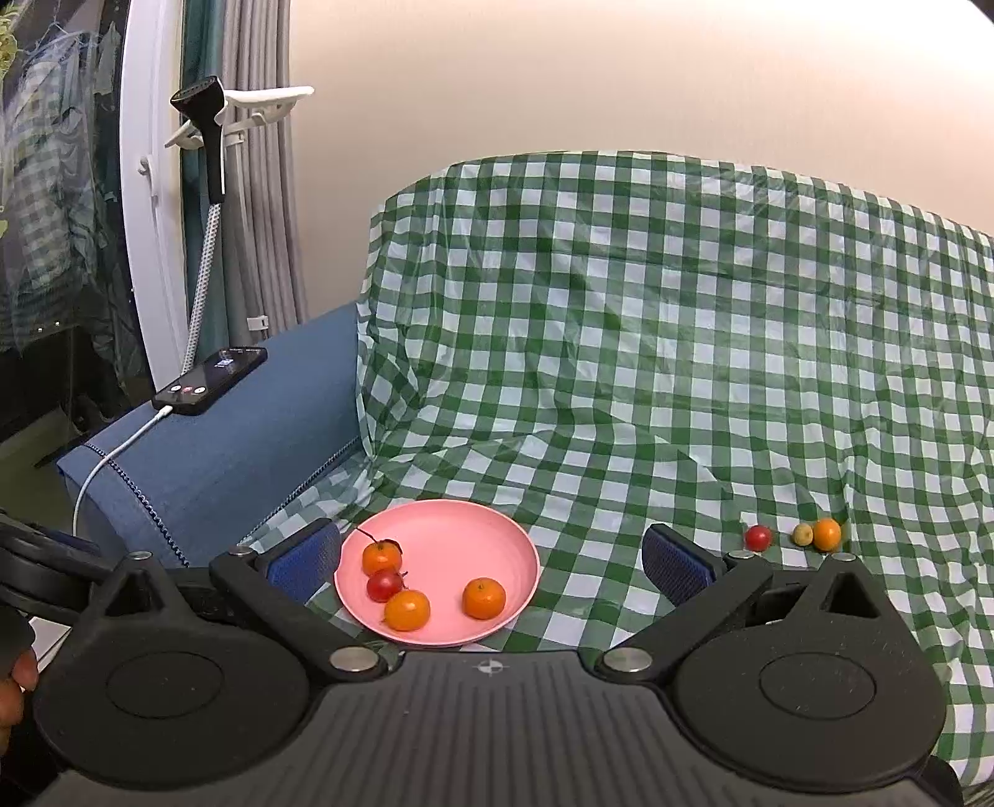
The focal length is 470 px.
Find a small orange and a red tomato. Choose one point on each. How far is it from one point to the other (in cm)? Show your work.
Small orange: at (484, 598), depth ≈ 38.3 cm
Red tomato: at (757, 536), depth ≈ 44.8 cm
Offset across the image ≈ 30.4 cm
Depth offset = 44.8 - 38.3 = 6.5 cm
Total distance = sqrt(offset across the image^2 + depth offset^2) = sqrt(30.4^2 + 6.5^2) = 31.1 cm
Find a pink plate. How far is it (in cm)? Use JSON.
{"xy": [453, 542], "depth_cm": 47.8}
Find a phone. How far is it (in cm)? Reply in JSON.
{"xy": [198, 388], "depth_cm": 43.2}
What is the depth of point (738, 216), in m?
0.642
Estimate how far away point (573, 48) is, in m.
0.700
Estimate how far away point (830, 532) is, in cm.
42.6
